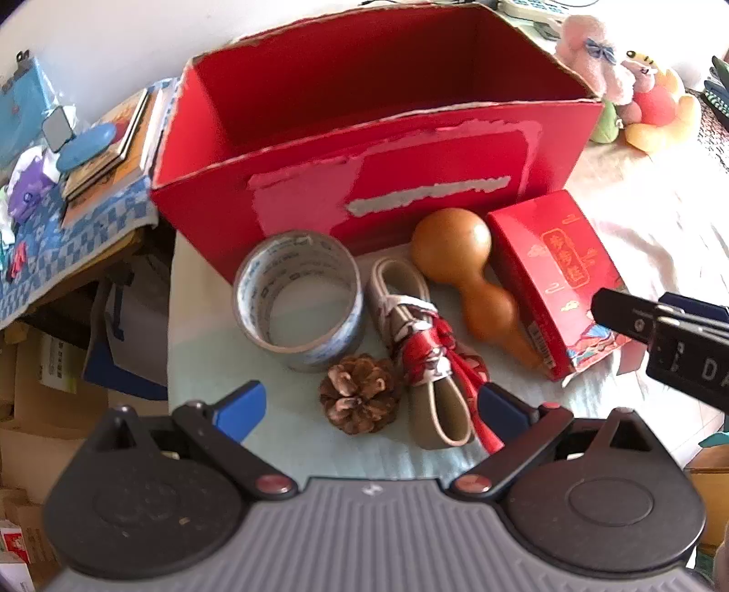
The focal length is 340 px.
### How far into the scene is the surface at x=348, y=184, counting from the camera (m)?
0.193

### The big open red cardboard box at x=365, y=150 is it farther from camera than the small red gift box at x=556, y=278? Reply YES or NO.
NO

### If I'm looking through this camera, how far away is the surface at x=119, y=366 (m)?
0.669

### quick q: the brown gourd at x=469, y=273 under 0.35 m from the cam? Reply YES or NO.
YES

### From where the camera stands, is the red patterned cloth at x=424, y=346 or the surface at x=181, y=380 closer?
red patterned cloth at x=424, y=346

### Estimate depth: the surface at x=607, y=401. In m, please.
0.214

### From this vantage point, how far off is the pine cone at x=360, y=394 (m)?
0.201

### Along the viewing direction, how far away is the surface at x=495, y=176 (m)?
0.218

